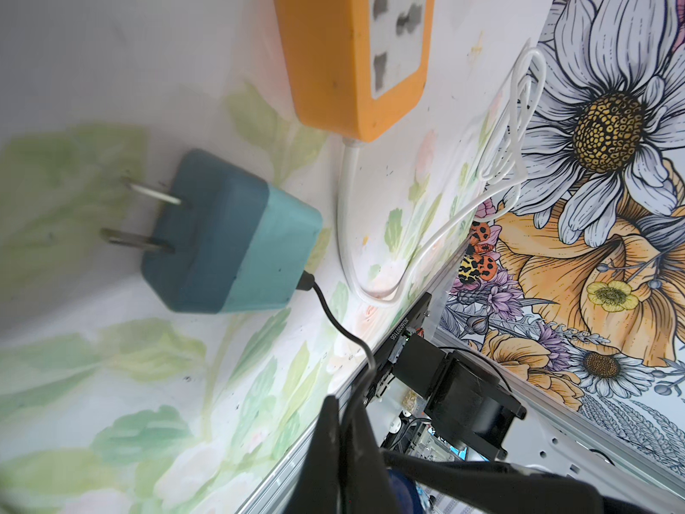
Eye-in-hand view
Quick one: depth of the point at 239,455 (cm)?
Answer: Approximately 18.7 cm.
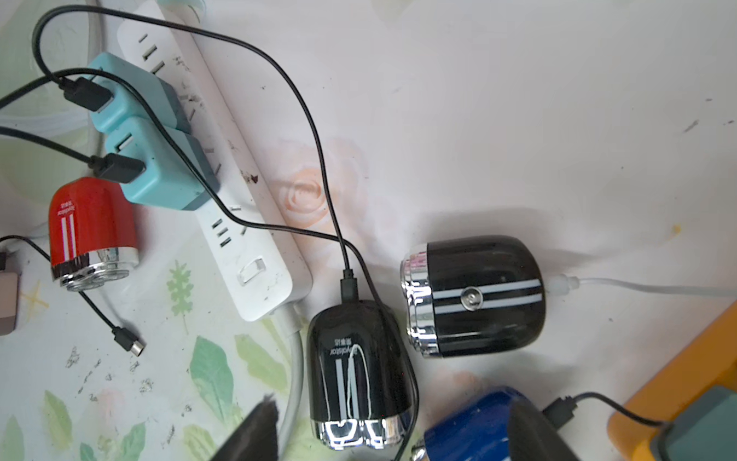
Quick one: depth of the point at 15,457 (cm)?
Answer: Approximately 31.6 cm.
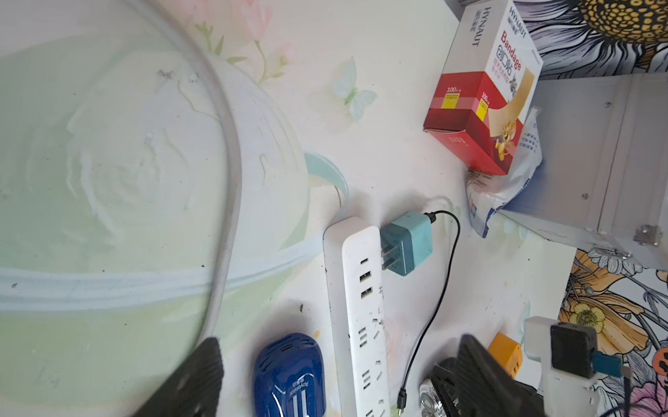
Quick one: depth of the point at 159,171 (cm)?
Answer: Approximately 18.1 cm.
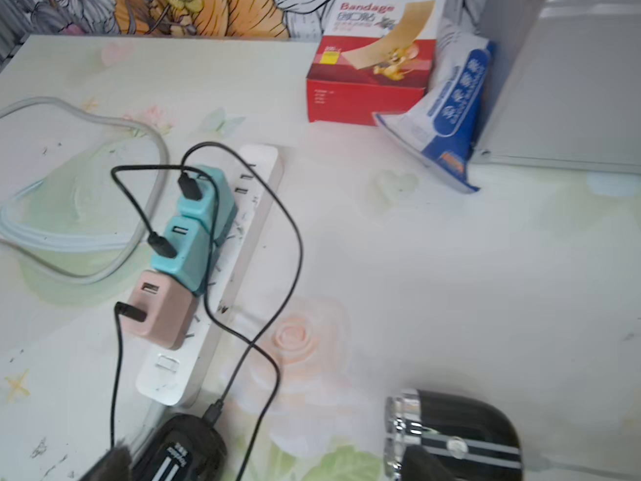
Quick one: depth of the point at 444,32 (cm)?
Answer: Approximately 31.8 cm.
